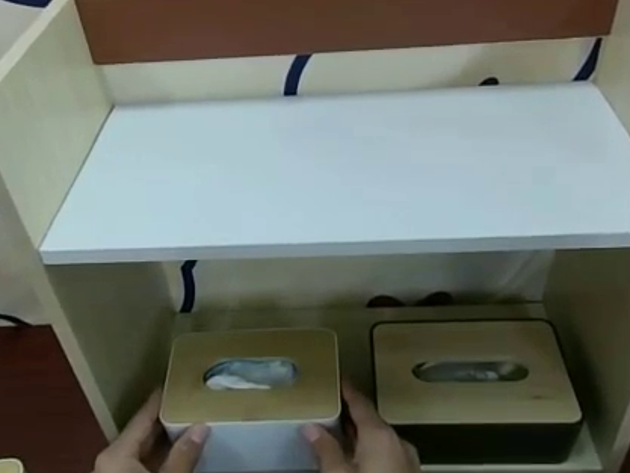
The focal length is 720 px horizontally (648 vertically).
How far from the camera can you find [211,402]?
565 millimetres

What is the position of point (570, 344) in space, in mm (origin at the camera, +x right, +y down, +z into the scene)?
(227, 106, 660)

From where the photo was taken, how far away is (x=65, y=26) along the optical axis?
479 millimetres

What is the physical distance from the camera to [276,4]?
1.659ft

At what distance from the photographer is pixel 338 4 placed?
0.504 m

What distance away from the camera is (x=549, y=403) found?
1.912ft

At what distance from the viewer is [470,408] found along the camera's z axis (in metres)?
0.584

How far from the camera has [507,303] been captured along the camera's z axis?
74.7cm

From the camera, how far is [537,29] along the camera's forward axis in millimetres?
512

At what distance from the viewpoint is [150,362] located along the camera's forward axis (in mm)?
640
